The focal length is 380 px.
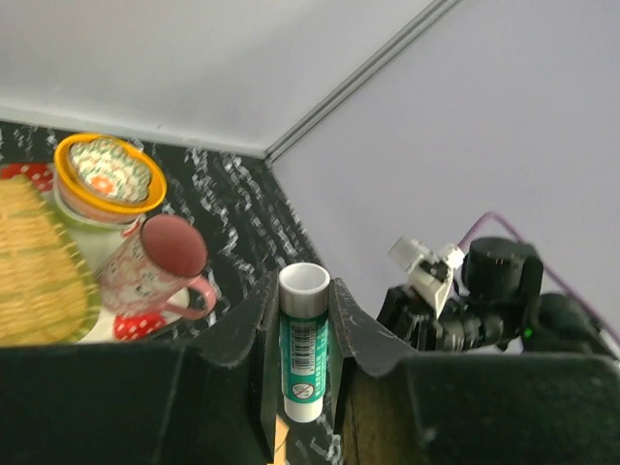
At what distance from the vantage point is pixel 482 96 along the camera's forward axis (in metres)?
0.771

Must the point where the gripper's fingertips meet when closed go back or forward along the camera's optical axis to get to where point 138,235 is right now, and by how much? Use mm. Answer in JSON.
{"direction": "forward", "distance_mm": 254}

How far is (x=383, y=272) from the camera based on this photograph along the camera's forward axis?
2.983ft

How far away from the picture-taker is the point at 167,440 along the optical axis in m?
0.039

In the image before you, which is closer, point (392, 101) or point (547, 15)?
point (547, 15)

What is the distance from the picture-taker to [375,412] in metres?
0.051

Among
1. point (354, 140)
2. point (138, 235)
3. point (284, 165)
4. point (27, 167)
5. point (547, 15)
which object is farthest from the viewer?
point (284, 165)

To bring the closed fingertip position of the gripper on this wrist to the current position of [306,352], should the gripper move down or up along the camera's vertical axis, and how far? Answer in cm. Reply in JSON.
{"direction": "down", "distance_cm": 2.5}

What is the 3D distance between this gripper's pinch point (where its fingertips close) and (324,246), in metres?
0.801

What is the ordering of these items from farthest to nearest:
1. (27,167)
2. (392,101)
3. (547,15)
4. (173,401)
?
1. (392,101)
2. (547,15)
3. (27,167)
4. (173,401)

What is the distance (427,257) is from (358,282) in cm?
60.0

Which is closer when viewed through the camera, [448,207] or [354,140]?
[448,207]

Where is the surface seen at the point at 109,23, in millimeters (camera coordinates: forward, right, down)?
(476, -257, -270)

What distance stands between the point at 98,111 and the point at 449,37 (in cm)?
69.9

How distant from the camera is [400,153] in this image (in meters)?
0.865

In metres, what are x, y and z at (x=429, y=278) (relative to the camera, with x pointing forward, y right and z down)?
(0.354, 0.111, 0.040)

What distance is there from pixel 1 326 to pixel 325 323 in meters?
0.376

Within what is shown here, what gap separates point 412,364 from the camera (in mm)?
35

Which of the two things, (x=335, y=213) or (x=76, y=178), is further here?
(x=335, y=213)

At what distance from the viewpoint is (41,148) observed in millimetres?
503

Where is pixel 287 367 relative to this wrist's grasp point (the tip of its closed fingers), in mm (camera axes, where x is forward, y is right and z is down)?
(1, -8, 33)

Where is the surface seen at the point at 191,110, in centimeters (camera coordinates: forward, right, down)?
(71.4, -22.8, -23.8)

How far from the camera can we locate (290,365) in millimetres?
148

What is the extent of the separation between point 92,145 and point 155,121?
24.4 cm

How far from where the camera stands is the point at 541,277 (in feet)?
1.236

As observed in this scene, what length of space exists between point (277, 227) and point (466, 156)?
43.2 cm

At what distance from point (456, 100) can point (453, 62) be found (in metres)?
0.080
